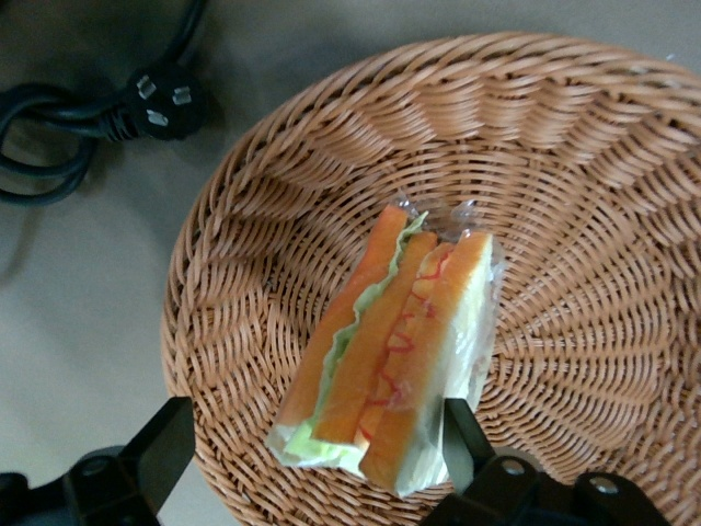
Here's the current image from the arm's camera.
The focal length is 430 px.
- If the camera photo were rotated 180 degrees, which side of the plug seen at column 149, row 101 would the sandwich seen at column 397, row 351 appear on: left or right?
- Left
- If a robot correctly reported which side of the sandwich seen at column 397, row 351 the plug seen at column 149, row 101 is on, what did it report, left or right?
- Left
- If this photo were placed immediately to the left of another photo, would the basket seen at column 592, row 166 be closer to the join than to this photo's outer edge?
- Yes
